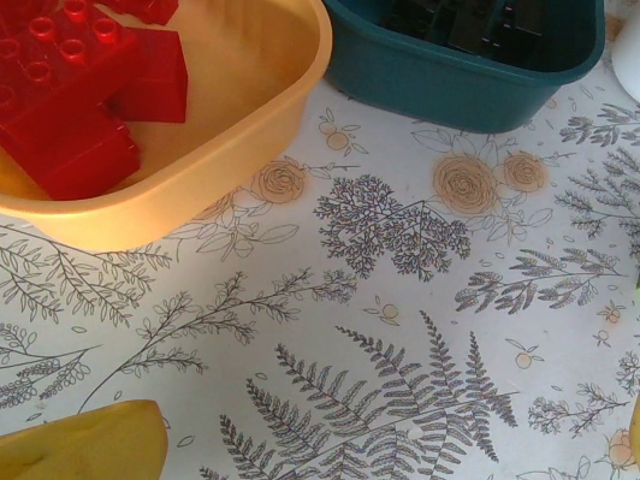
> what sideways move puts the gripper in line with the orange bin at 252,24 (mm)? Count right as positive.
-77
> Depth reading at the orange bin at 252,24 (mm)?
256
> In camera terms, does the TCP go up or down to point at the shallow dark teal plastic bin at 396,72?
up
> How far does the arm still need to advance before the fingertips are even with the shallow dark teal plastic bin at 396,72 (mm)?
187
